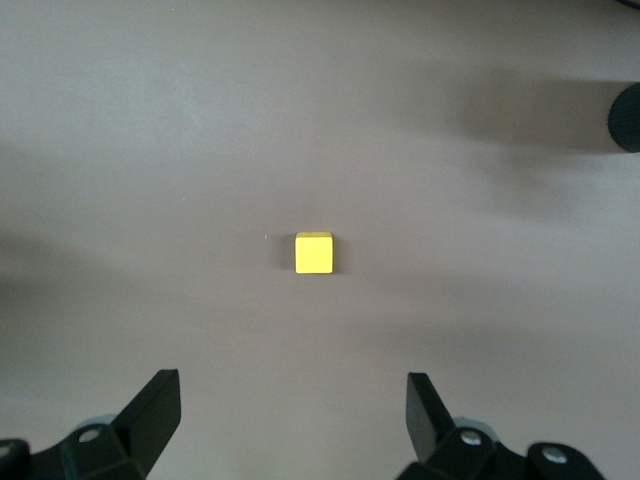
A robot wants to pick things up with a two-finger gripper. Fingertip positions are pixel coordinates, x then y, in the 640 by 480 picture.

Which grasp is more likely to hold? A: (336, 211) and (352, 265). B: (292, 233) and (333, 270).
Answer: B

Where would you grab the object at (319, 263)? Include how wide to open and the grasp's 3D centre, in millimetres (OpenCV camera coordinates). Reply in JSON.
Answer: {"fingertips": [[290, 250], [337, 250]], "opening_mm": 66, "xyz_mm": [-12, 13, 550]}

